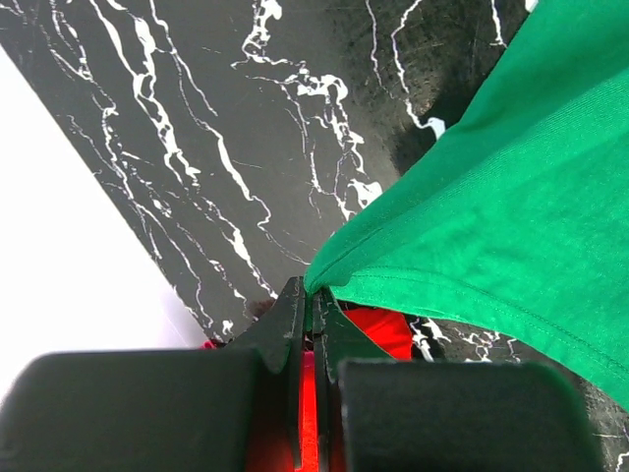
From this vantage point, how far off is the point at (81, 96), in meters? 0.306
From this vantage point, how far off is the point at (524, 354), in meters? 0.255
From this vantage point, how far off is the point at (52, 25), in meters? 0.282
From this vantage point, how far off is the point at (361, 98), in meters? 0.218
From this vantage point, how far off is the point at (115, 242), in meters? 0.382
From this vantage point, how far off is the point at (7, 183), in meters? 0.342
